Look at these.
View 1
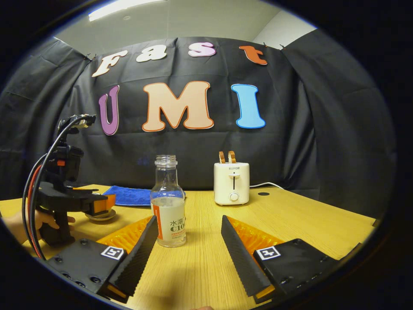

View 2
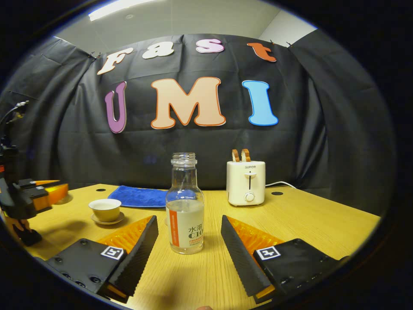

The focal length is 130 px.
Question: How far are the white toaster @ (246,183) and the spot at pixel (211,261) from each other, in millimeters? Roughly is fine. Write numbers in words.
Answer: Two hundred ninety-five millimetres

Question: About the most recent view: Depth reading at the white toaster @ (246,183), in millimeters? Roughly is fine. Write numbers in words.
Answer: Three hundred ninety-six millimetres

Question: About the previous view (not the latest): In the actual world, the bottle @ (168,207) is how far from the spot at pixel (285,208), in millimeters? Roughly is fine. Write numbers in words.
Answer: Four hundred five millimetres

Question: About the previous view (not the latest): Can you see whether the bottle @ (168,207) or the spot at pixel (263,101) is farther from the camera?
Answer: The spot at pixel (263,101)

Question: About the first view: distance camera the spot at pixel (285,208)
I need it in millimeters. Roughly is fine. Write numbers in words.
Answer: Three hundred fifty-four millimetres

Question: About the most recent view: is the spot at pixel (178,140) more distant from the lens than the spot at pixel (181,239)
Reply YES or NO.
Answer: YES

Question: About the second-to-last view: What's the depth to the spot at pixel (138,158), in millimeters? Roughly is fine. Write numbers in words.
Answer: Five hundred ninety-seven millimetres

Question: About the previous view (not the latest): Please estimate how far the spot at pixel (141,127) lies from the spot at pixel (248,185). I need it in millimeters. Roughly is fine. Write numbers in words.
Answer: Five hundred seventy-two millimetres

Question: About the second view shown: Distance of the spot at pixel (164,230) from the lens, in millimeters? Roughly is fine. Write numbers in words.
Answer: Two hundred forty-six millimetres

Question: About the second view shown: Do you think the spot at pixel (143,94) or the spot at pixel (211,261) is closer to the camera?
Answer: The spot at pixel (211,261)

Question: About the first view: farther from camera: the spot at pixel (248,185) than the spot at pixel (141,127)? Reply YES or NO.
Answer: NO

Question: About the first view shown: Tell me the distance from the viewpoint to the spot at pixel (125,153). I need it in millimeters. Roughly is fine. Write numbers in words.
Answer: Five hundred eighty-seven millimetres

